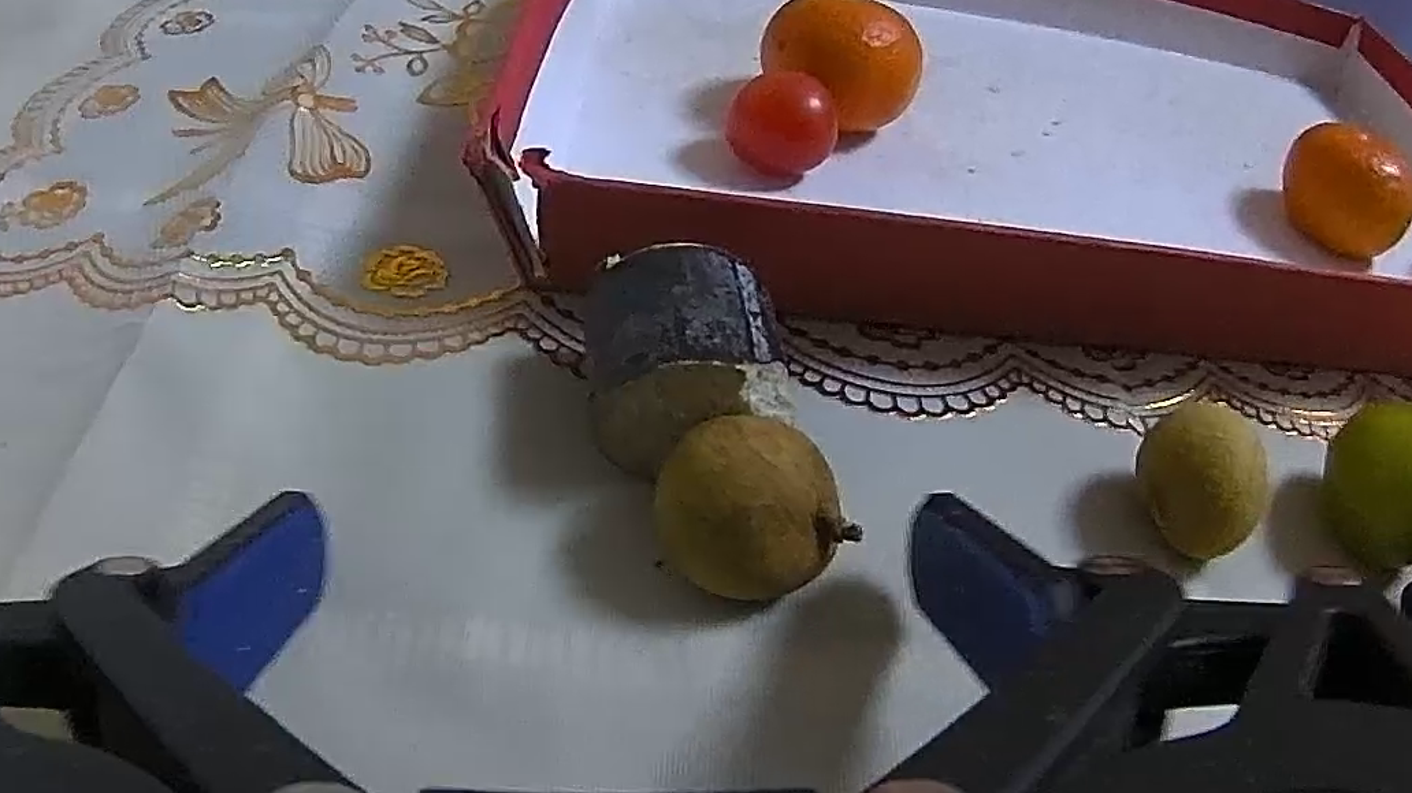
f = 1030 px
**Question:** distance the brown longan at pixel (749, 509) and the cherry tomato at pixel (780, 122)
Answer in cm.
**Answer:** 12.2 cm

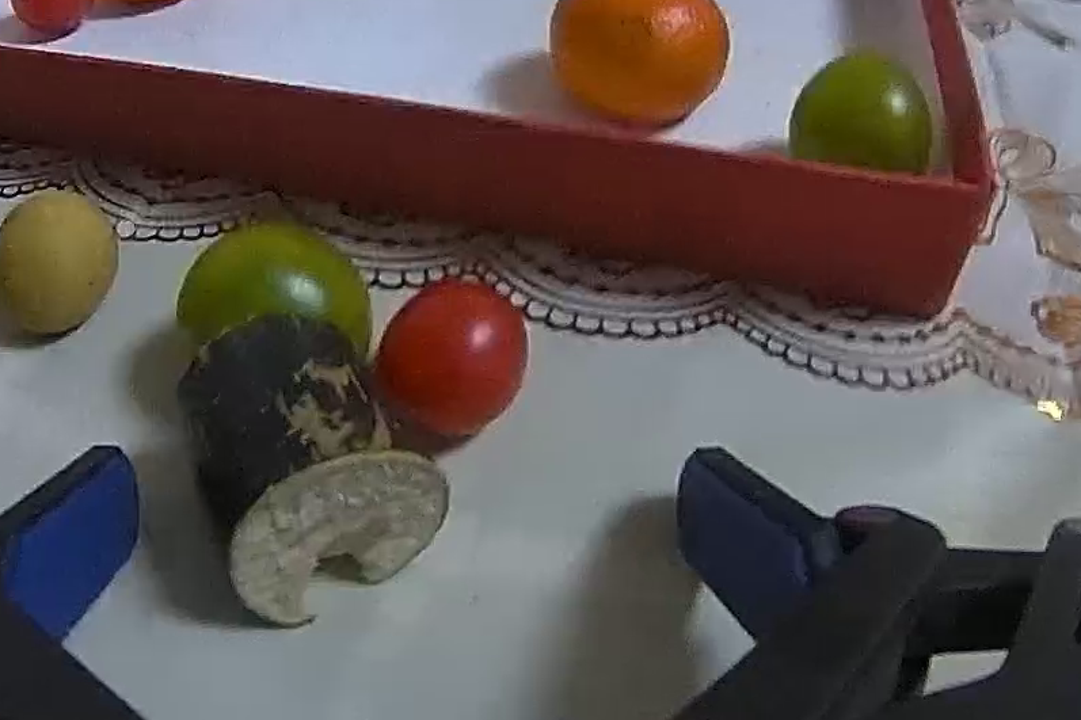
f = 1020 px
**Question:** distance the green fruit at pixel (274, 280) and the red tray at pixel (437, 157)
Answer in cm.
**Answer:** 5.1 cm

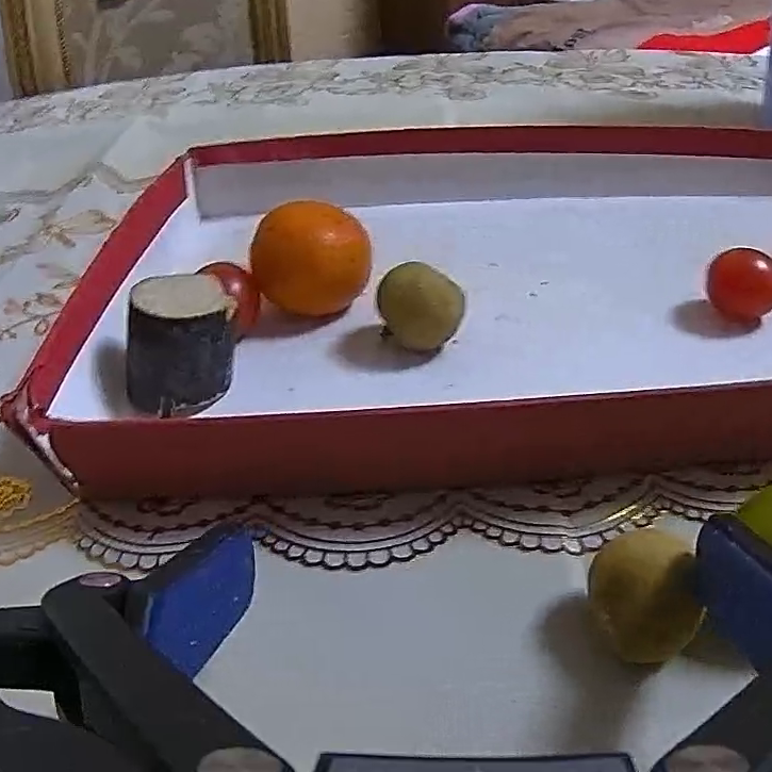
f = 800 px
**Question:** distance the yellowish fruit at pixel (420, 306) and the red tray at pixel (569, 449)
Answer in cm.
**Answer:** 7.4 cm

